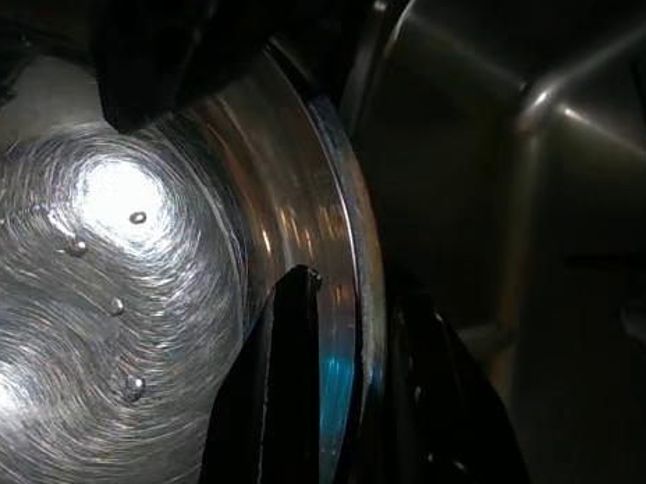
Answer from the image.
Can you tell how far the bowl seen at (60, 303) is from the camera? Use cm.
about 13.0 centimetres
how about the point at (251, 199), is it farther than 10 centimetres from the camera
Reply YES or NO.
YES
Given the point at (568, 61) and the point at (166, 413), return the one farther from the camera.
the point at (568, 61)
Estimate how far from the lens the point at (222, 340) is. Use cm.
about 12.5 centimetres
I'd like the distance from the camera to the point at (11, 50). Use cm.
about 12.4 centimetres
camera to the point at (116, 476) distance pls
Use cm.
about 12.0 centimetres
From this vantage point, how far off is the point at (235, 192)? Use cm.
about 12.7 centimetres
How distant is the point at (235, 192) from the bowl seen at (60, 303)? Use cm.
about 4.9 centimetres
